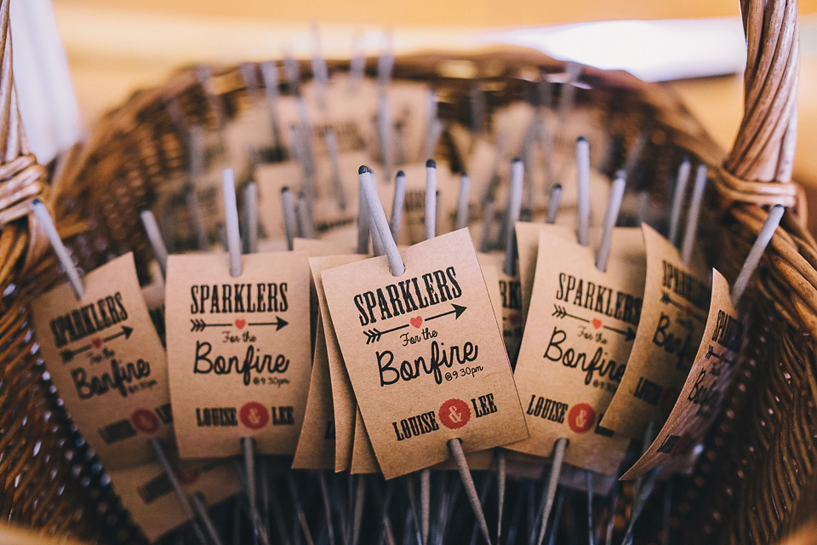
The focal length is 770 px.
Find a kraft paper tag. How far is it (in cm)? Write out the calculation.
Location: (424, 353)
Edge pixels: (402, 253), (448, 457)
Apparent size = sqrt((448 - 402)**2 + (457 - 253)**2) = 209 px
Physical size ~ 7.8 cm
Distance = focal length * physical size / apparent size = 770 * 7.8 / 209 = 28.7 cm
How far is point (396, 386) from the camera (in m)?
0.288
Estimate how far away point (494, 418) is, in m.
0.296
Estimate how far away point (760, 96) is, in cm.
30.7
